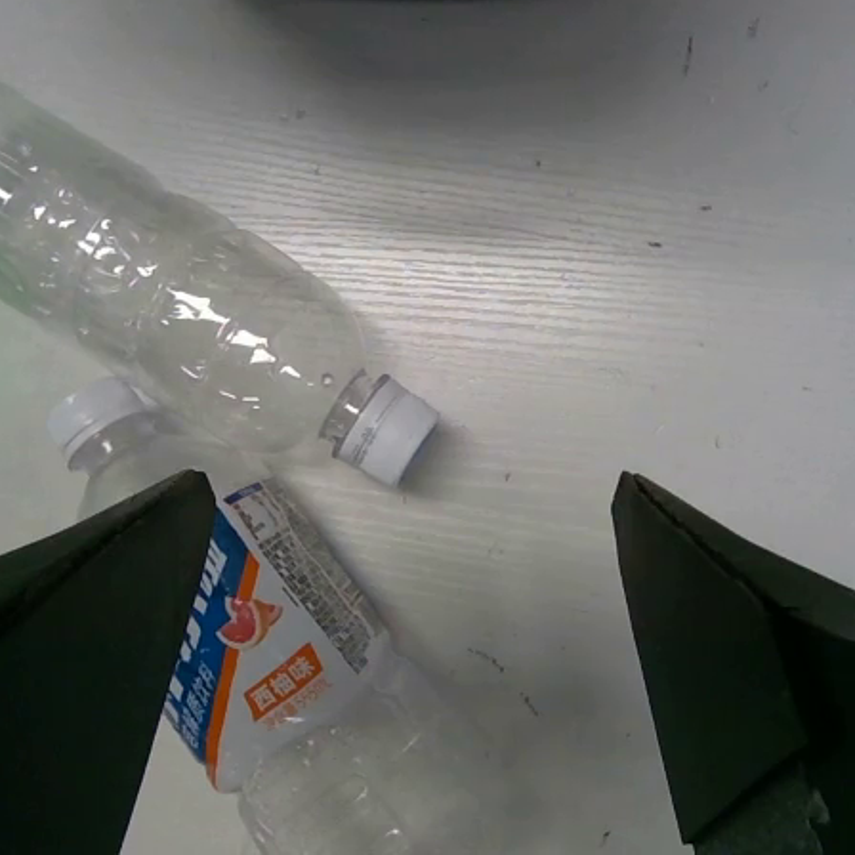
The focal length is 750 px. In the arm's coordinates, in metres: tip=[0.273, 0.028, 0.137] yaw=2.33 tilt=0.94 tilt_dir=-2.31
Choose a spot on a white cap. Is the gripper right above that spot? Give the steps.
White cap: at (394, 424)
Going straight down, the gripper lands at: (460, 470)
Error right in the image ≈ -0.017 m
Error up in the image ≈ 0.015 m
Image right, in the arm's axes = (cos(yaw), sin(yaw)) = (cos(2.33), sin(2.33)) = (-0.688, 0.725)
Image up, in the arm's axes = (-sin(yaw), cos(yaw)) = (-0.725, -0.688)
Move = error right * image right + error up * image up = -0.017 * (-0.688, 0.725) + 0.015 * (-0.725, -0.688) = (0.001, -0.023) m
Target = tip + move = (0.273, 0.028) + (0.001, -0.023) = (0.274, 0.005) m
Distance to move = sqrt(0.001^2 + (-0.023)^2) = 0.023 m
Lined up (within 0.02 m)? 0.023 >= 0.02, so no
